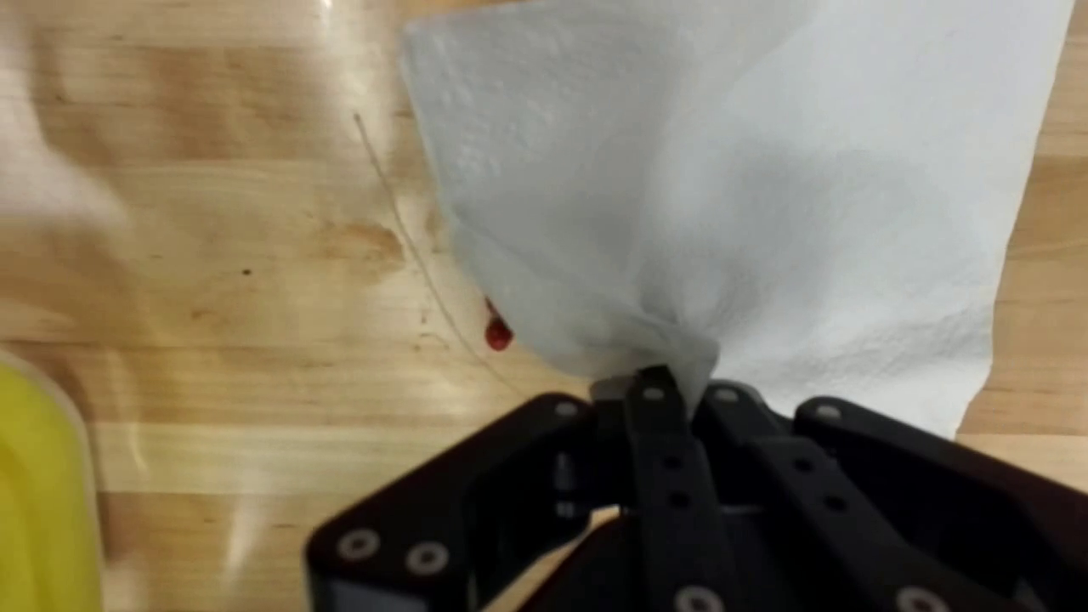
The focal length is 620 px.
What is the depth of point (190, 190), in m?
0.16
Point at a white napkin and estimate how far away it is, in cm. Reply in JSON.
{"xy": [731, 167], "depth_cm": 14.9}
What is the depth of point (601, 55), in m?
0.14
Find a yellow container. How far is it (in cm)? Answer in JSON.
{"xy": [51, 553], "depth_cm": 17.0}
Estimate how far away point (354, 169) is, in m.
0.16
